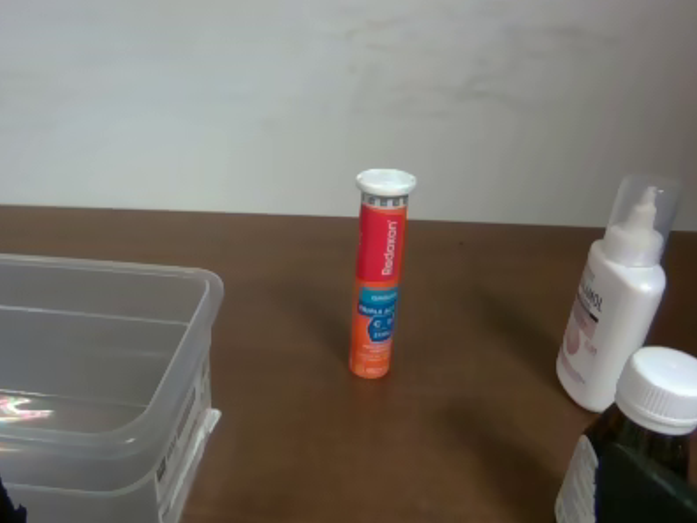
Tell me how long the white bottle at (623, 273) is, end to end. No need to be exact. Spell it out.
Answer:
One hundred forty millimetres.
